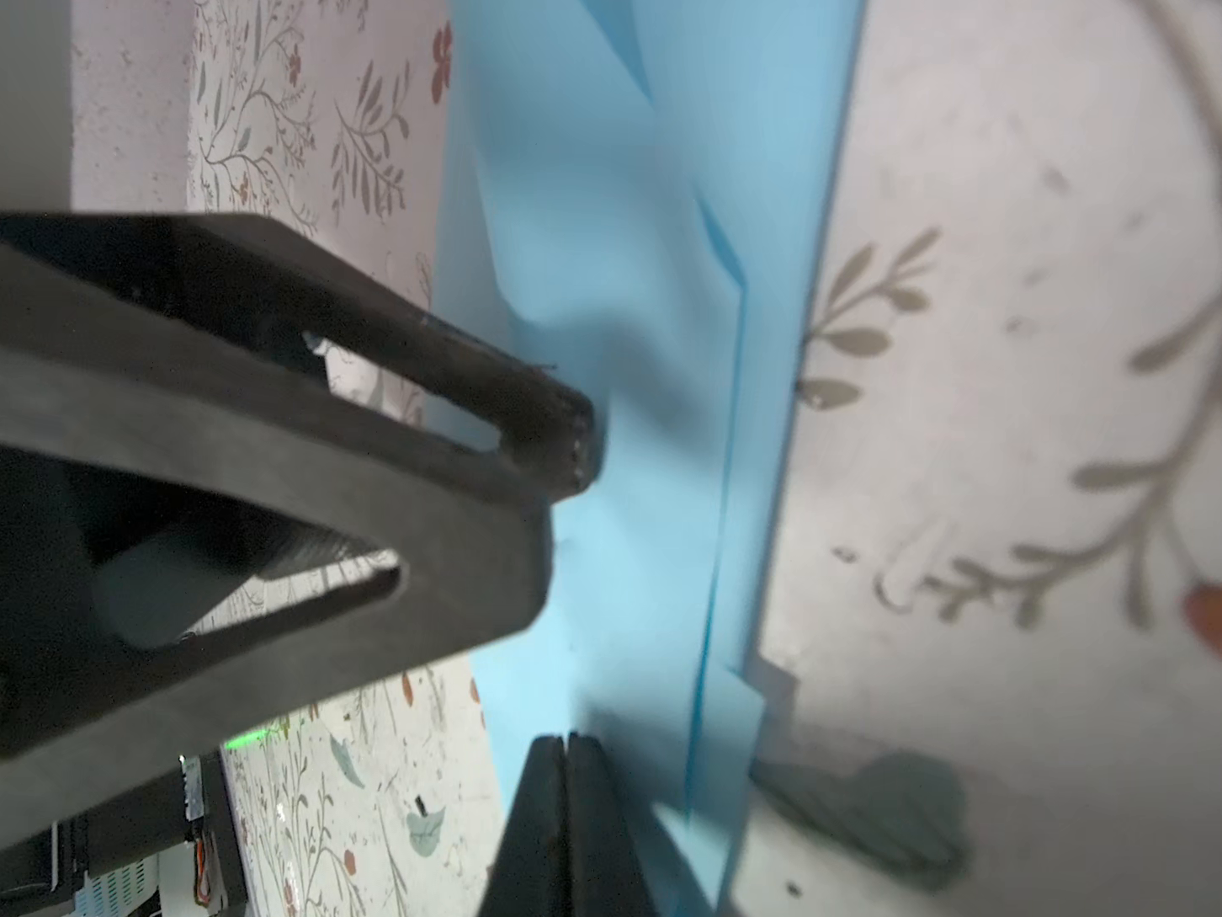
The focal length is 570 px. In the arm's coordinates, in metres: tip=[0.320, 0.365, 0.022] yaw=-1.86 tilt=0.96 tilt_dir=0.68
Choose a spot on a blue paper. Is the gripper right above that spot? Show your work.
Blue paper: at (650, 91)
Where the gripper would land: (591, 757)
Offset right in the image: about 0.020 m
Offset up in the image: about 0.097 m
Image right, in the arm's axes = (cos(yaw), sin(yaw)) = (cos(-1.86), sin(-1.86)) = (-0.285, -0.958)
Image up, in the arm's axes = (-sin(yaw), cos(yaw)) = (0.958, -0.285)
Move = offset right * image right + offset up * image up = 0.020 * (-0.285, -0.958) + 0.097 * (0.958, -0.285) = (0.087, -0.047) m
New position = tip + move = (0.320, 0.365) + (0.087, -0.047) = (0.407, 0.318) m
Length of the move = sqrt(0.087^2 + (-0.047)^2) = 0.099 m
Lined up (within 0.02 m)? 0.099 >= 0.02, so no
